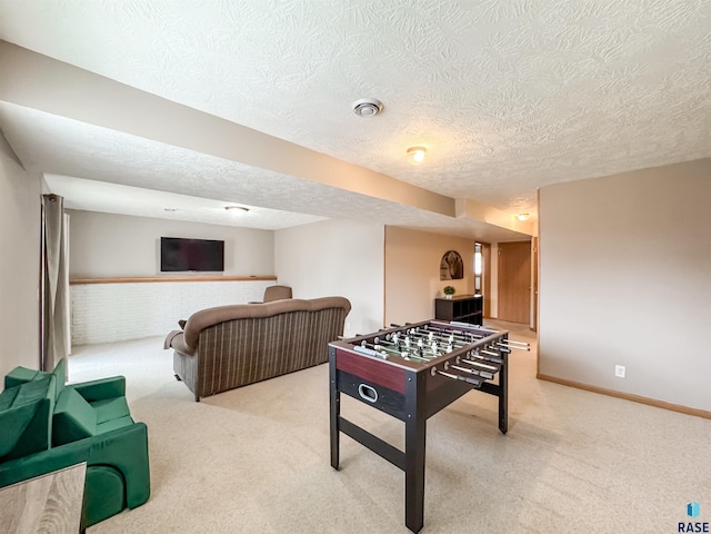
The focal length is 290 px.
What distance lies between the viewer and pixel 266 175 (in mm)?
2383

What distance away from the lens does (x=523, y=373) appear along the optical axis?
362 centimetres

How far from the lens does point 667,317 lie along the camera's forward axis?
2754 millimetres

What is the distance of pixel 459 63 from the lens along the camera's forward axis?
146cm

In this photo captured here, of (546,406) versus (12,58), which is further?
(546,406)

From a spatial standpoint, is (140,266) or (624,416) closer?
(624,416)

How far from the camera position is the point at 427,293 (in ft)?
18.8

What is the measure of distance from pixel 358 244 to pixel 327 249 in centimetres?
89

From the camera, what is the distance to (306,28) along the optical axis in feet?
4.11

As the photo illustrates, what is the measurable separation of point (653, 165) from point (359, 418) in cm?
363

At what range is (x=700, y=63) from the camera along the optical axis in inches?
56.4

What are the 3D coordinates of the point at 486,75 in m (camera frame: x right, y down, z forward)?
(0.69, -1.01, 1.54)

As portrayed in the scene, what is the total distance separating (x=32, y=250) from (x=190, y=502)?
7.86ft

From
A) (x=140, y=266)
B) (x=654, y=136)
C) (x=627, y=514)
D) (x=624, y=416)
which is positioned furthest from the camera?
(x=140, y=266)

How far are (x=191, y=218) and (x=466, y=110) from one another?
5.46 meters

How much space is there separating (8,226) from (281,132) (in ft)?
5.95

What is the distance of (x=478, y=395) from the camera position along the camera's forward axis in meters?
2.99

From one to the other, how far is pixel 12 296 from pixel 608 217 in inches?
202

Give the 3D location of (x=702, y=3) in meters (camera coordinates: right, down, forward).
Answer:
(1.34, -1.01, 1.13)

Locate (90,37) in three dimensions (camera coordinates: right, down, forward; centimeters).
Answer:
(-120, -104, 133)

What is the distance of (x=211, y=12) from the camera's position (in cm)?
118

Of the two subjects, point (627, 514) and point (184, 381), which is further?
point (184, 381)

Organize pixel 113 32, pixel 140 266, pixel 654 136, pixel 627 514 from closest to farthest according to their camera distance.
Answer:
pixel 113 32 → pixel 627 514 → pixel 654 136 → pixel 140 266
